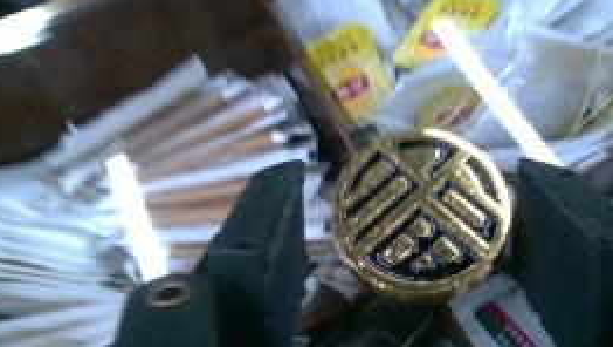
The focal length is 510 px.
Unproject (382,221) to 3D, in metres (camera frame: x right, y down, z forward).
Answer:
(0.012, 0.008, 0.080)

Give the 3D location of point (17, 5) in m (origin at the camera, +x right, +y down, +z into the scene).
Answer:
(-0.117, -0.068, 0.220)

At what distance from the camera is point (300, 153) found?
156mm

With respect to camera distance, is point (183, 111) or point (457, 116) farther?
point (183, 111)

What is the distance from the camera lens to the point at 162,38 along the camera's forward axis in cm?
18.9

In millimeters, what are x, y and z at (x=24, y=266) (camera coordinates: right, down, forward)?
(-72, 24, 141)

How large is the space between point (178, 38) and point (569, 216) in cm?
15.7

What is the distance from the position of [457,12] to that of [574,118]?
4.9cm

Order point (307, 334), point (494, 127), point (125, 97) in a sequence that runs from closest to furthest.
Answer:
point (307, 334)
point (494, 127)
point (125, 97)

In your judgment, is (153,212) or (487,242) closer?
(487,242)

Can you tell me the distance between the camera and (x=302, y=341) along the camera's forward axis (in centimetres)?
11.6

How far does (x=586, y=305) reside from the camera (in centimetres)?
6.8

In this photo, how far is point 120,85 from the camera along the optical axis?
196 mm

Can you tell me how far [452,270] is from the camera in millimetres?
75

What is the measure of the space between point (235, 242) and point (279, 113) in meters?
0.097

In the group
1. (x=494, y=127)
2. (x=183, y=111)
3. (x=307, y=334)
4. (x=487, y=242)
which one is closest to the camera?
(x=487, y=242)

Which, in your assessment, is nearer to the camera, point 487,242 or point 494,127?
point 487,242

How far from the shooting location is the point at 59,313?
0.131 metres

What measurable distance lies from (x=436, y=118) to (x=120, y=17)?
11.1 cm

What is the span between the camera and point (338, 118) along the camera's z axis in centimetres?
16.0

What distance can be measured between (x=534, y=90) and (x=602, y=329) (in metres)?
0.091

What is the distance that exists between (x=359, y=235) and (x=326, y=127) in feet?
0.274

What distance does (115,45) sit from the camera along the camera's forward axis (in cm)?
18.4
